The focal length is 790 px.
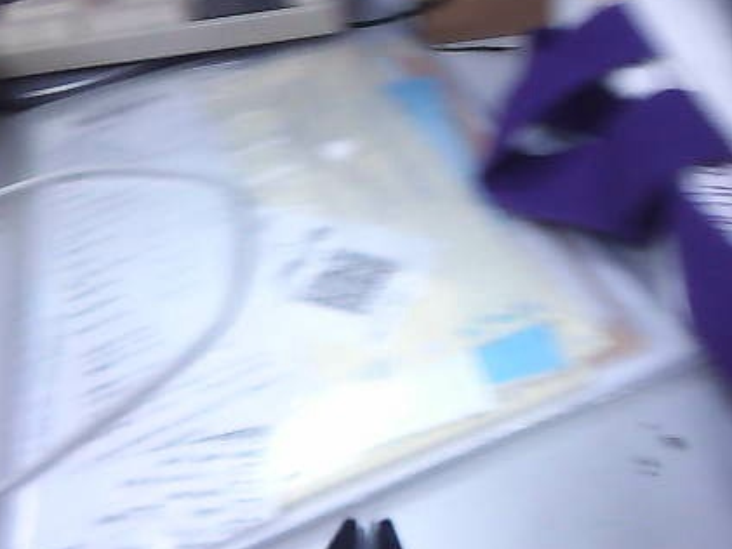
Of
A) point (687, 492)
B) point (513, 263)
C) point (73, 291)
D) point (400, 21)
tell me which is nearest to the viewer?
point (687, 492)

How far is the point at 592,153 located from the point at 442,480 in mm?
128

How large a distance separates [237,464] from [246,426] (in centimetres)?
1.3

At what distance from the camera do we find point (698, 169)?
24.3 centimetres

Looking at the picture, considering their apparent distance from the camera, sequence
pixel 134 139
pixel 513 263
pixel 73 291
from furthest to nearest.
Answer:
pixel 134 139, pixel 73 291, pixel 513 263

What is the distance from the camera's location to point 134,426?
0.267 meters

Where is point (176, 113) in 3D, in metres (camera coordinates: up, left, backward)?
(0.083, 0.097, -0.412)

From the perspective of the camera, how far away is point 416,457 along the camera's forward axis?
0.239 meters

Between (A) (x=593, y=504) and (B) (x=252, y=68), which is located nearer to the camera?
(A) (x=593, y=504)

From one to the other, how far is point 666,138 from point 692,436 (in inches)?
3.74

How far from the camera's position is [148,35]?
1.445ft

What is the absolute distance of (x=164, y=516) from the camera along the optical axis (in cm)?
24.2

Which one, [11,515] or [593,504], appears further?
[11,515]

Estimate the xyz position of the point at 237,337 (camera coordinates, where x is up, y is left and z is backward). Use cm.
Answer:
(-2.2, 4.5, -28.4)

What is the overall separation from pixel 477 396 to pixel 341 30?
26.7cm

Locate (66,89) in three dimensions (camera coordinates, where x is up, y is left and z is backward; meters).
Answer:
(0.104, 0.166, -0.455)

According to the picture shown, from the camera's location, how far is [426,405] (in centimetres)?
24.9

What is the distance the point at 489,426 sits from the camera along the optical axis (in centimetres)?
24.1

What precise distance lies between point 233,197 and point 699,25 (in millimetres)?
200

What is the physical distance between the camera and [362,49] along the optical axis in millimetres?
428

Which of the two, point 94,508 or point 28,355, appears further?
point 28,355

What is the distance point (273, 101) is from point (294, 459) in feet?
0.699

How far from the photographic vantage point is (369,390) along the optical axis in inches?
10.10
